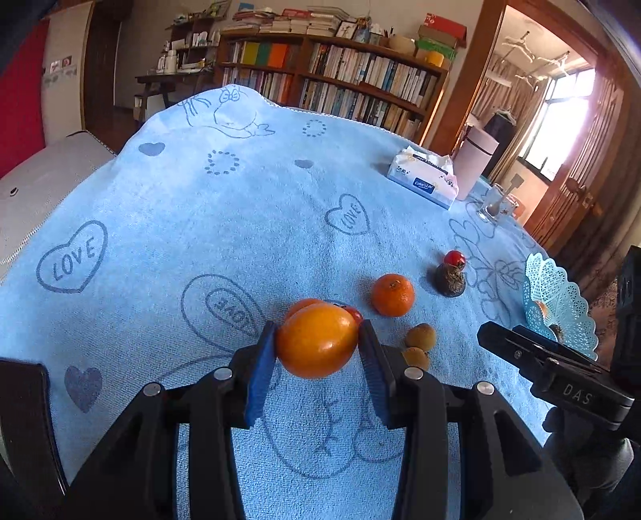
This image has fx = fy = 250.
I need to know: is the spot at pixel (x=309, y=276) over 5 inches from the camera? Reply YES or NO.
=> YES
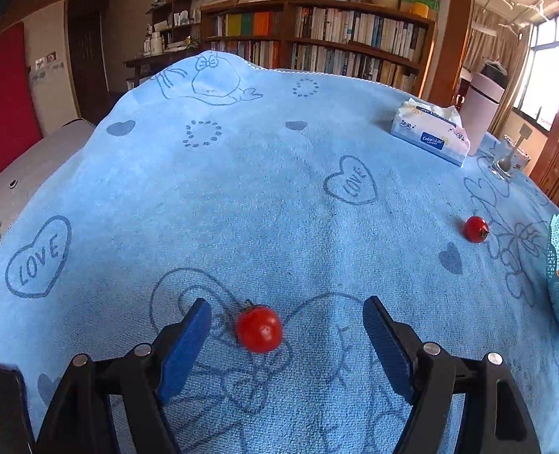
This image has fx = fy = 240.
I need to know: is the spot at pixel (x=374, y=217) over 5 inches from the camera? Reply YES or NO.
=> YES
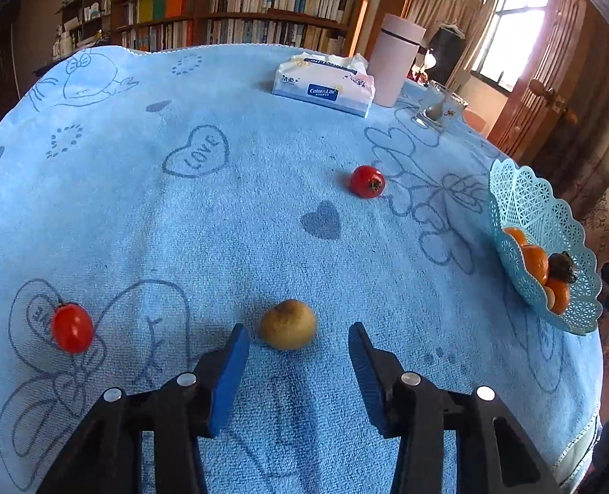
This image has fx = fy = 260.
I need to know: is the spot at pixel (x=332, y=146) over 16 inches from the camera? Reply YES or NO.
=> NO
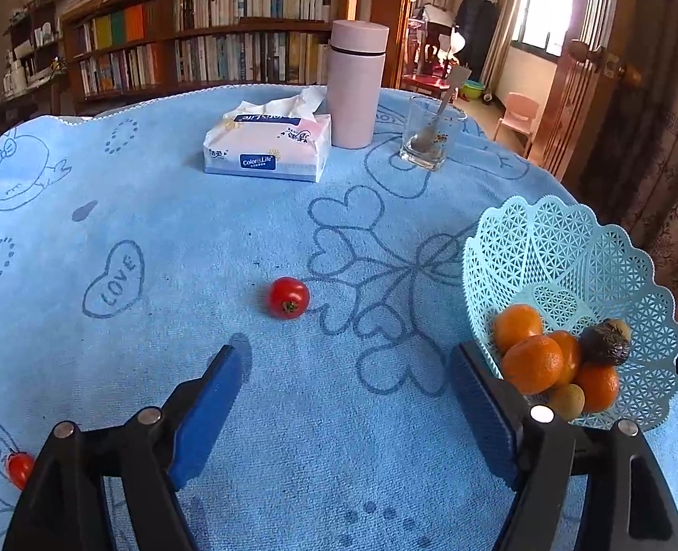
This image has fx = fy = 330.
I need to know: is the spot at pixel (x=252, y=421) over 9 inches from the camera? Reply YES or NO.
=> NO
